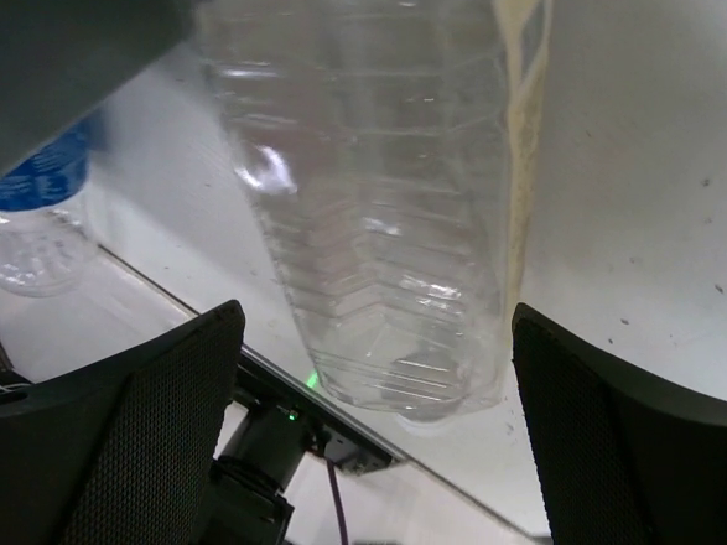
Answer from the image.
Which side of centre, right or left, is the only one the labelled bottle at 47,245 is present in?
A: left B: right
A: left
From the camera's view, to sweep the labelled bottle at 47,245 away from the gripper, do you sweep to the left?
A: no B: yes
B: yes
